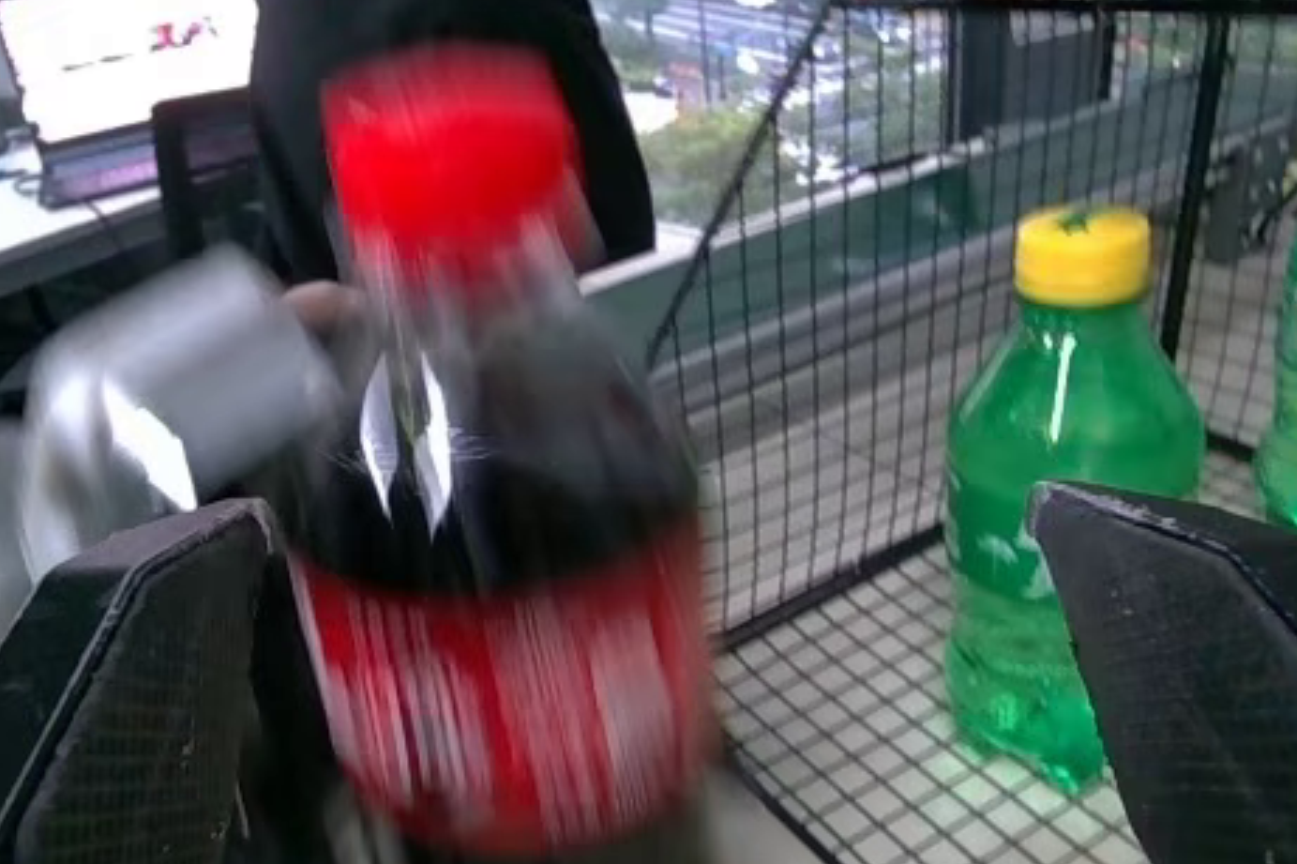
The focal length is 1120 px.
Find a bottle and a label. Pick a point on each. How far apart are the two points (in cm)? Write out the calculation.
Bottle: pixel (1078, 398), depth ≈ 26.0 cm
Label: pixel (535, 721), depth ≈ 13.0 cm
Gap across the image ≈ 13.5 cm
Depth gap = 26.0 − 13.0 = 13.0 cm
Distance = √(gap across the image² + depth gap²) = √(13.5² + 13.0²) = 18.7 cm
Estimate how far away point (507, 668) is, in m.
0.128
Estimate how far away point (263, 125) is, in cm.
91.1
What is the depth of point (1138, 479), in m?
0.259
